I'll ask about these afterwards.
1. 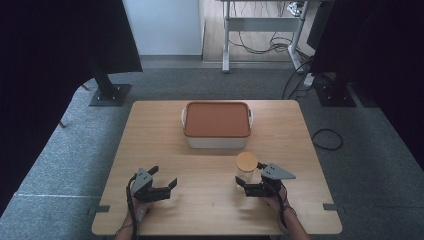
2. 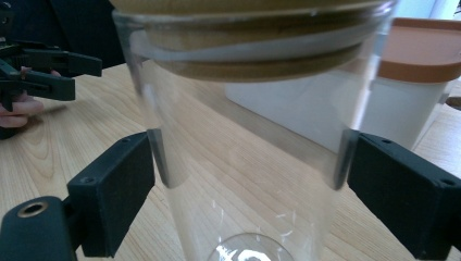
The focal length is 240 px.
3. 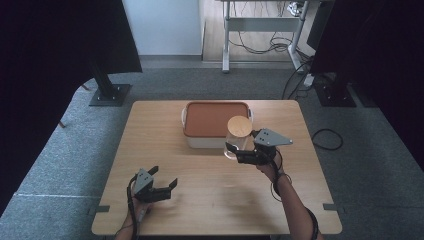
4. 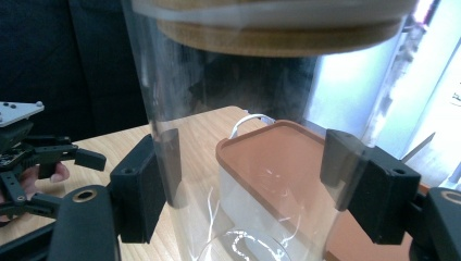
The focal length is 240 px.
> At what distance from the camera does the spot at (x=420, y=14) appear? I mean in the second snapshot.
Around 51.8 inches.
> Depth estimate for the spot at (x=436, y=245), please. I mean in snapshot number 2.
Around 2.6 inches.
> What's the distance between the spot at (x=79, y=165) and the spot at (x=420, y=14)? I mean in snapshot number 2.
Around 69.4 inches.
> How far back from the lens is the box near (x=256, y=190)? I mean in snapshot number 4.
Around 2.5 inches.
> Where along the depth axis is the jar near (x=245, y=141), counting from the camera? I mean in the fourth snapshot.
Around 2.2 inches.
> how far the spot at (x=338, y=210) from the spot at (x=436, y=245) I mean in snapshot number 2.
Around 4.7 inches.
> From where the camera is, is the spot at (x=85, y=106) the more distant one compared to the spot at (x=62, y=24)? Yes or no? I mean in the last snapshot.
Yes.
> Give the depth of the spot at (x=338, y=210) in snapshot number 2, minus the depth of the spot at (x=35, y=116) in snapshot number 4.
-32.4 inches.
